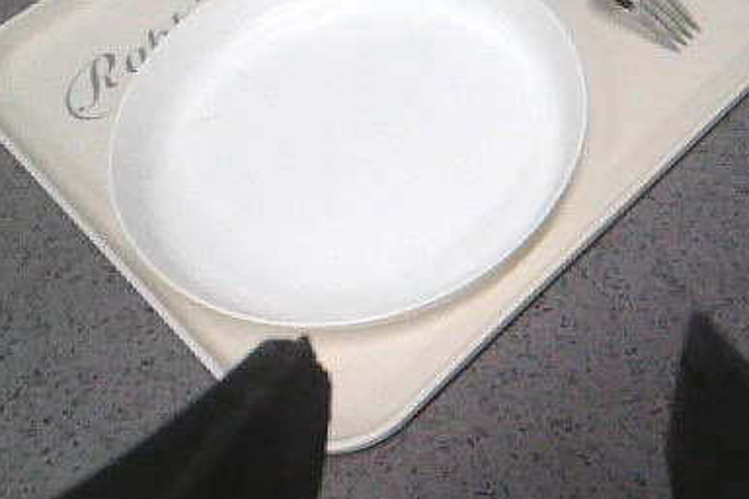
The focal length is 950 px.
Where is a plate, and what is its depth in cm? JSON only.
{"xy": [352, 133], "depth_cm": 38.2}
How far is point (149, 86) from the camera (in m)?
0.39
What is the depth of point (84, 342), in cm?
34.5
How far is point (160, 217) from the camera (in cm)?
36.0
